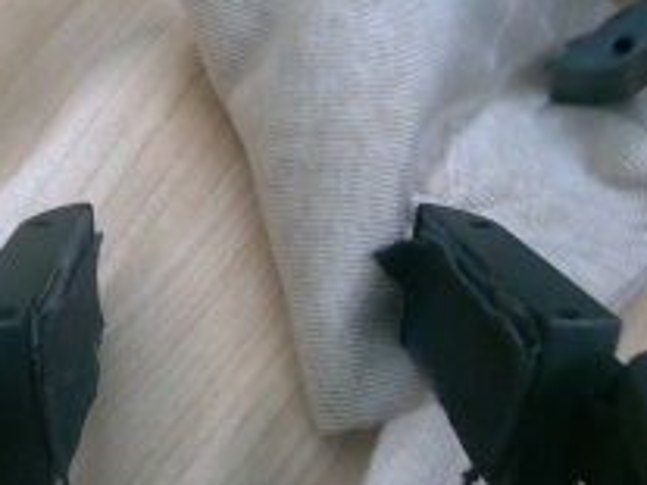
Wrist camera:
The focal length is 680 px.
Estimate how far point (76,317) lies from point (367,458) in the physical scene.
around 5.3 cm
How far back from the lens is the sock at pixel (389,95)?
around 10.8 cm
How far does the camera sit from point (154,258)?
around 11.3 cm
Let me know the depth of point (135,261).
around 11.1 cm
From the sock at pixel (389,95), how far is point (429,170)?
around 1.4 cm
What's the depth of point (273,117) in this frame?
around 11.1 cm
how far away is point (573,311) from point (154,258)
around 6.7 cm
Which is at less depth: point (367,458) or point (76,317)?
point (76,317)
